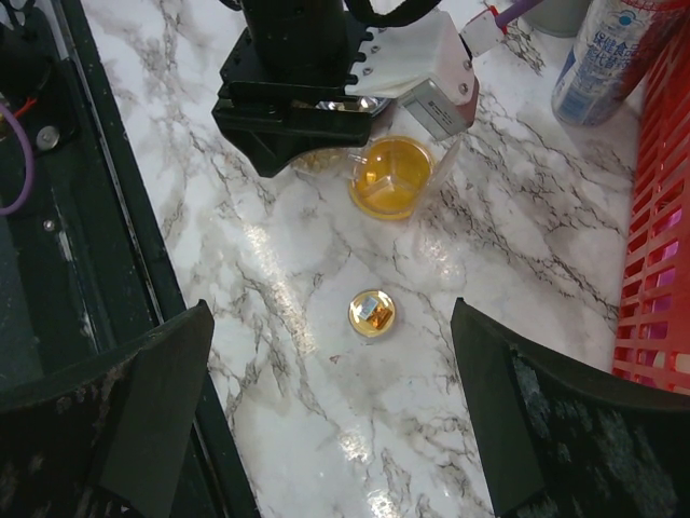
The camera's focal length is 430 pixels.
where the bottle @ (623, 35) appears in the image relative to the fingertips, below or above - above
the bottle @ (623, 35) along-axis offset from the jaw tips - 0.182 metres
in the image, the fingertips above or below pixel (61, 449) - above
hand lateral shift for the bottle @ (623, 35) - 0.172 metres right
